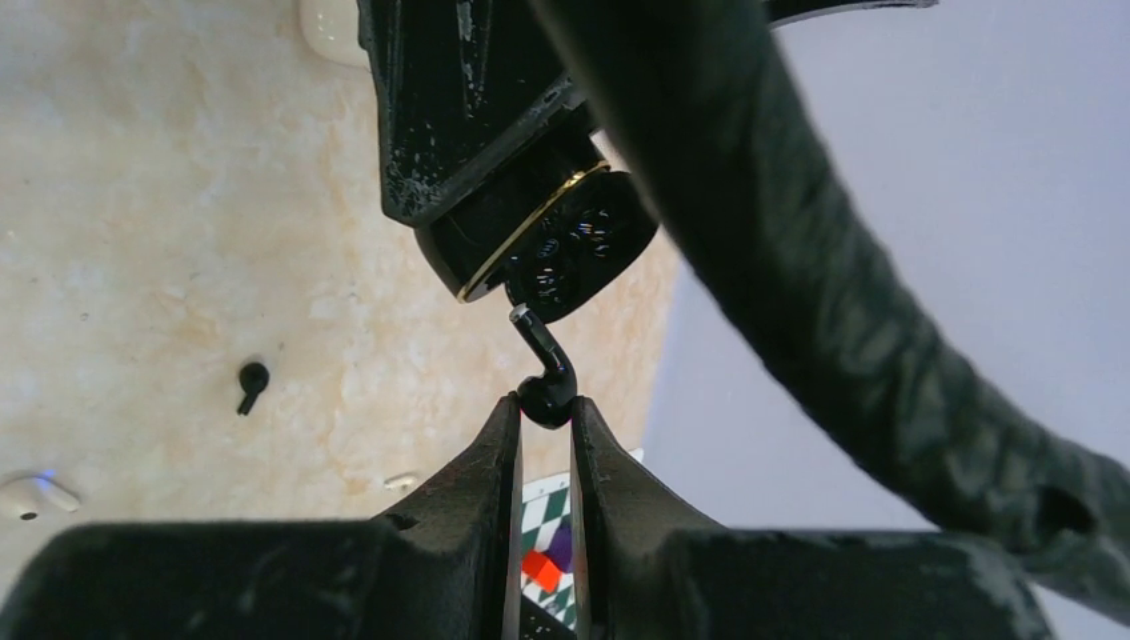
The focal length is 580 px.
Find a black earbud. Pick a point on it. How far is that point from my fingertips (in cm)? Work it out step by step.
Where the fingertips would meet: pixel (549, 403), depth ≈ 14.9 cm
Black earbud: pixel (547, 392), depth ≈ 13.8 cm
Forward = object depth - fingertip depth = 13.8 - 14.9 = -1.1 cm
Right of the fingertips ≈ 0.0 cm
Down from the fingertips ≈ -0.4 cm
Distance = √(forward² + right² + down²) = √((-1.1)² + 0.0² + (-0.4)²) = 1.2 cm
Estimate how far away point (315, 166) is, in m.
0.307
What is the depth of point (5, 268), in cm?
22.2
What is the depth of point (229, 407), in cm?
30.9
